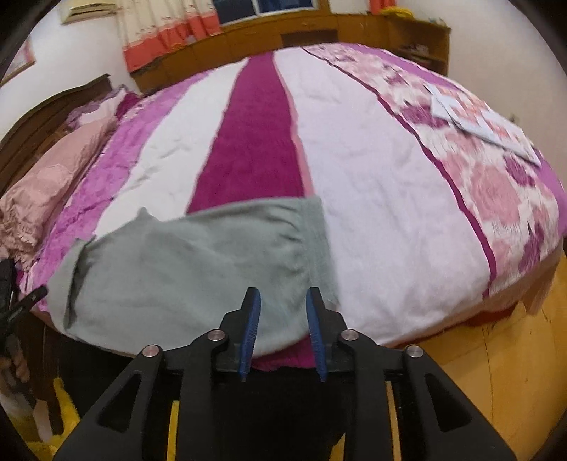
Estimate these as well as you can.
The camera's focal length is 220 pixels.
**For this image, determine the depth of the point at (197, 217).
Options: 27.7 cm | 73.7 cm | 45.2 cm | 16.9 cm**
27.7 cm

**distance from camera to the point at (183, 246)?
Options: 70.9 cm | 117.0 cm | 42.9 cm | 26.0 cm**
26.0 cm

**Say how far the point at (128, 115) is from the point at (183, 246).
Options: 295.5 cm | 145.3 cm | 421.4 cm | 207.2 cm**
145.3 cm

